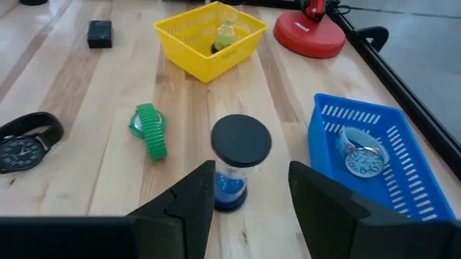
**Which direction in the camera image, right or left, would you advise sending the gripper so it ends up farther from the green watch?
a. left
b. right**
b

**Sliding the green watch straight sideways out of the frame, which way is the longer trip, right or left?
a. left
b. right**
b

